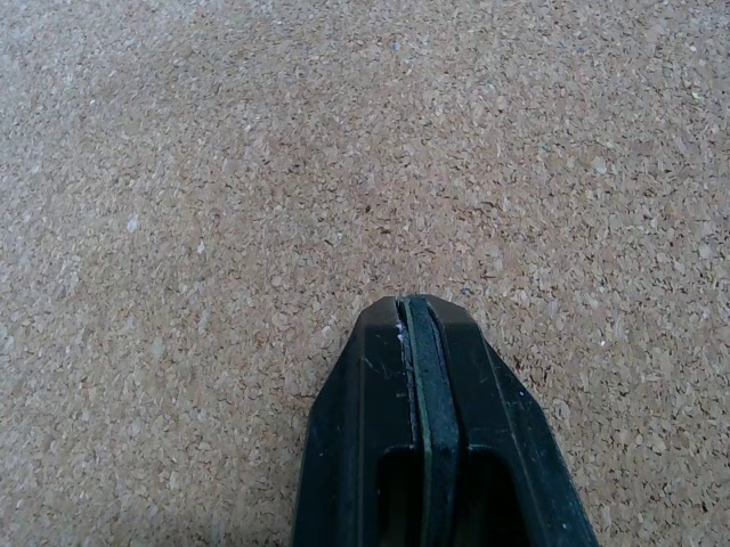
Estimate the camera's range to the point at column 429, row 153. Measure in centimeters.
about 12.2 cm
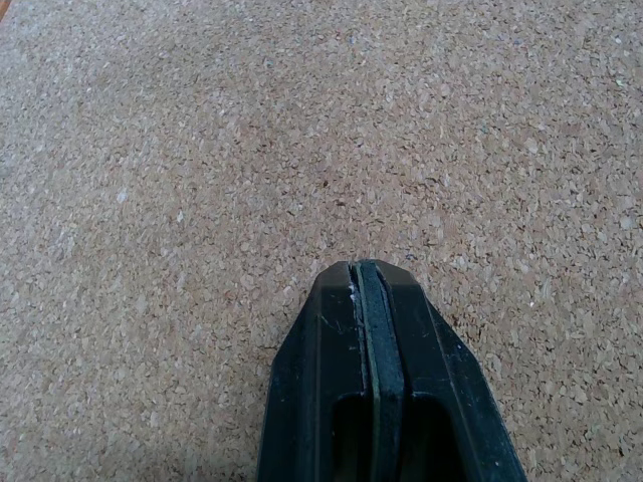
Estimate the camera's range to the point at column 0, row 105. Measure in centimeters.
about 15.9 cm
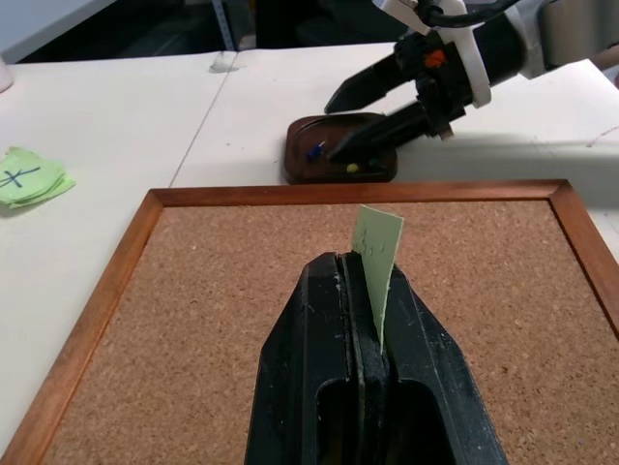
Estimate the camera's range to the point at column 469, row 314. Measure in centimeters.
about 20.1 cm
